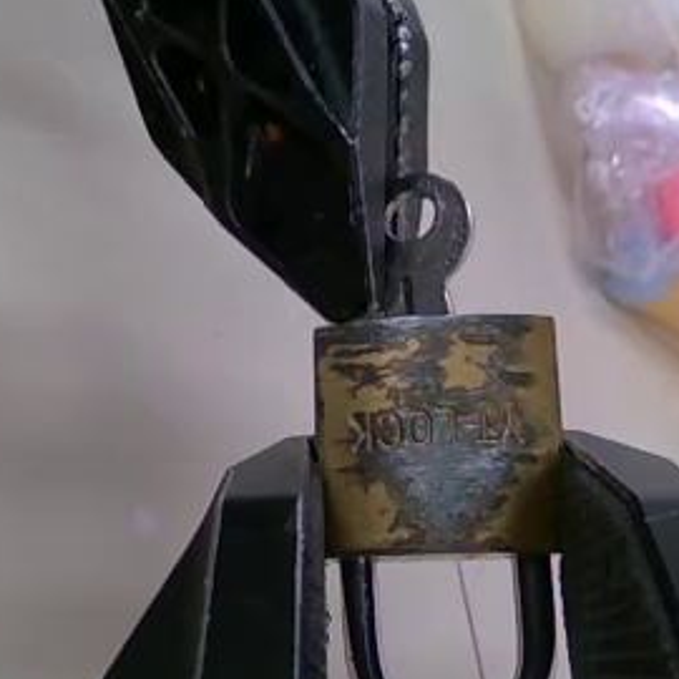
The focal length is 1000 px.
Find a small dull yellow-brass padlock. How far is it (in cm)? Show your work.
Position in the image: (438, 408)
Edge pixels: (317, 438), (561, 432)
Size in the image = √((561 - 317)² + (438 - 432)²) = 244 px
True size ≈ 2.4 cm
Distance from the camera = focal length × true size / size in the image = 1000 × 2.4 / 244 = 9.8 cm
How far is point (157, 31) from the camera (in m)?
0.111
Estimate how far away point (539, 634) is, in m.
0.092
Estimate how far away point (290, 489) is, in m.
0.084
